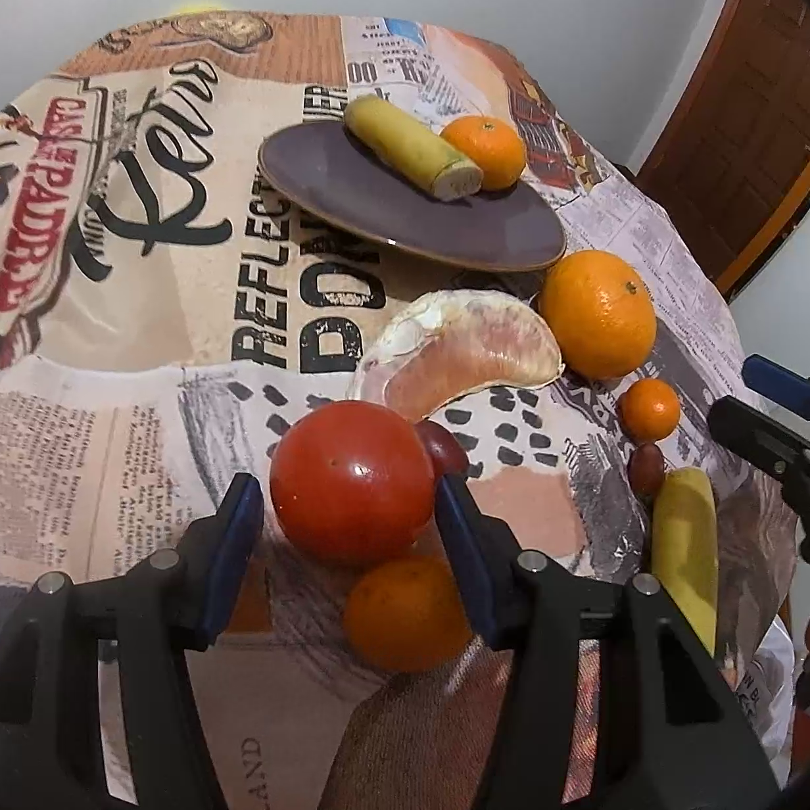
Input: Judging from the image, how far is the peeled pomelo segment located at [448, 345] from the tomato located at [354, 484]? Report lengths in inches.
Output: 3.1
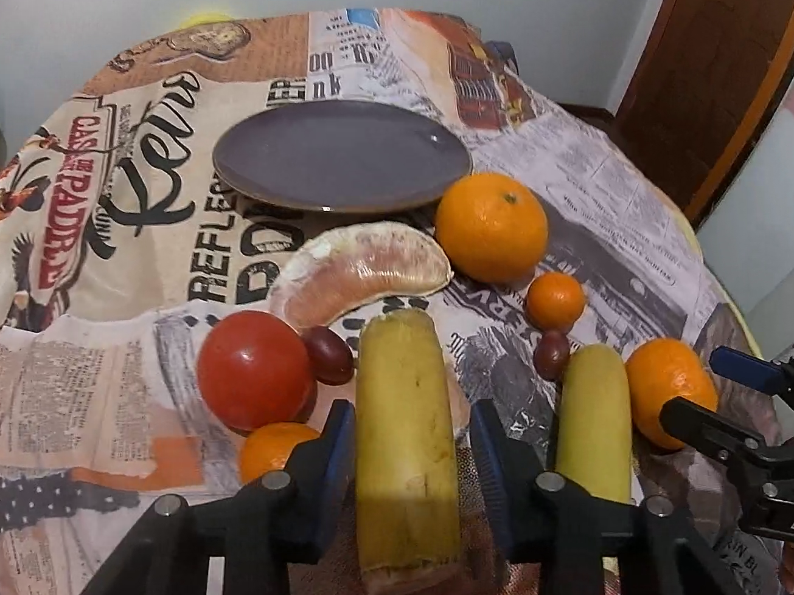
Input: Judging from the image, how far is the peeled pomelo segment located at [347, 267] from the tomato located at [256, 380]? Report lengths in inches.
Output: 3.2
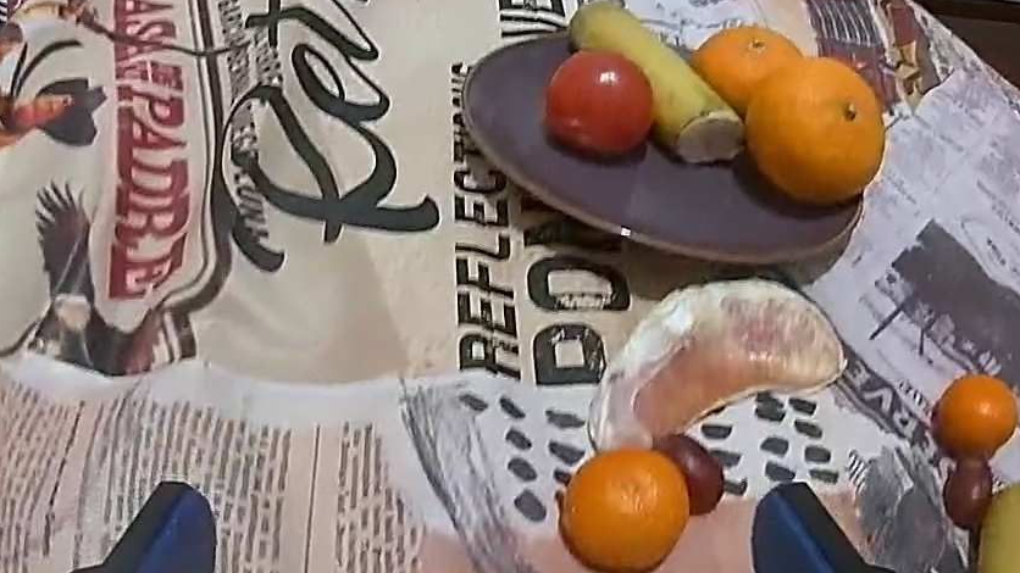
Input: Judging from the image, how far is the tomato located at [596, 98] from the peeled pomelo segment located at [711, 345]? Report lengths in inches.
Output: 4.8
